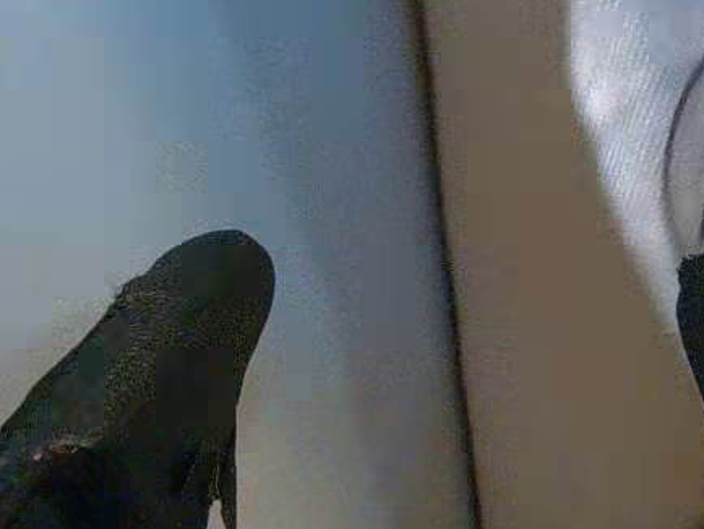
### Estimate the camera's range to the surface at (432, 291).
Approx. 29.5 cm

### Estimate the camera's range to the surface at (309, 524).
Approx. 30.4 cm

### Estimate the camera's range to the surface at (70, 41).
Approx. 15.5 cm

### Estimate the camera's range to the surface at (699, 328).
Approx. 9.1 cm

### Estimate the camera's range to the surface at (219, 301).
Approx. 8.4 cm

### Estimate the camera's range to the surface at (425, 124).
Approx. 24.5 cm

